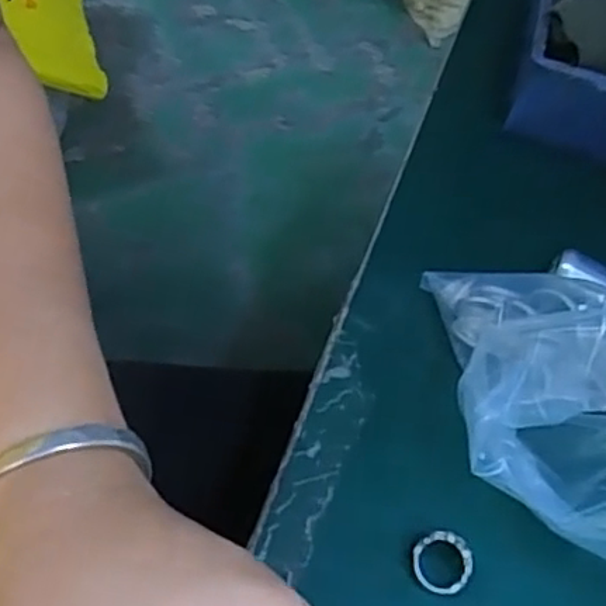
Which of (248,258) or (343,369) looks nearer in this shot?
(343,369)

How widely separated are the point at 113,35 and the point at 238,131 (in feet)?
1.142

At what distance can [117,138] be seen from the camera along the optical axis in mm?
1361

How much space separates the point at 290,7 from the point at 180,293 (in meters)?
0.782

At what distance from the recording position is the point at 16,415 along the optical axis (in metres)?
0.202

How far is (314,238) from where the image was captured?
116.8 cm

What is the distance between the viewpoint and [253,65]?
147.6cm

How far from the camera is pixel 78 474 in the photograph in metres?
0.192

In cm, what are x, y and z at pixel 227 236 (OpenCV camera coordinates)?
(-12.0, -10.4, 120.4)

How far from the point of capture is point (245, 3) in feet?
5.254

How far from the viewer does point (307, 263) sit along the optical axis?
1141 millimetres

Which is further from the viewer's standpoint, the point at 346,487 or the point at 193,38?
the point at 193,38

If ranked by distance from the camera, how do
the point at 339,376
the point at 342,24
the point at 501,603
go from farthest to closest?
the point at 342,24
the point at 339,376
the point at 501,603

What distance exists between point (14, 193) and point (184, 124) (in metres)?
1.205

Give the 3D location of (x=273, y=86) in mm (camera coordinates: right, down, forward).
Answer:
(-58, -414, 1465)

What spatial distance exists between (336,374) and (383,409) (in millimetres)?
23

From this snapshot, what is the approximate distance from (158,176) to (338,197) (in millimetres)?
325

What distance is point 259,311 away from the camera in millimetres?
1112

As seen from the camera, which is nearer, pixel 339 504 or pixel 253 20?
pixel 339 504

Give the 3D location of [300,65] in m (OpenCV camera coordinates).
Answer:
(-0.007, -0.463, 1.496)

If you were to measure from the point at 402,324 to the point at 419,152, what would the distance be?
0.343 ft

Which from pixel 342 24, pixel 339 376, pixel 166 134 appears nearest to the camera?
pixel 339 376

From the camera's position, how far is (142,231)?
1227 millimetres
